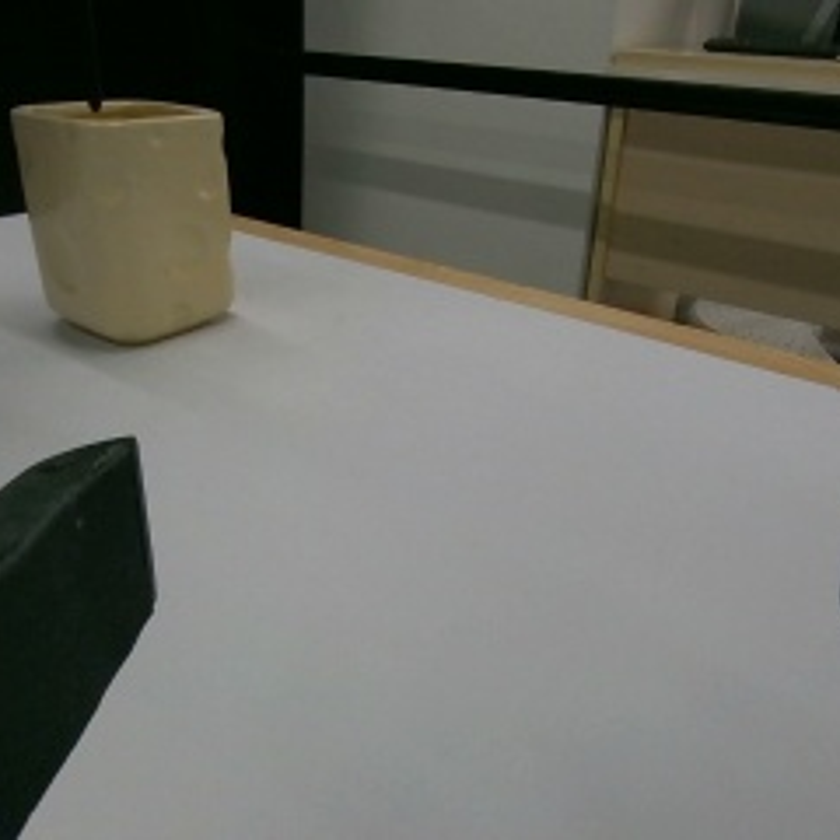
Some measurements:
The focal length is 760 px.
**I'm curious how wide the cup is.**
9.9 centimeters

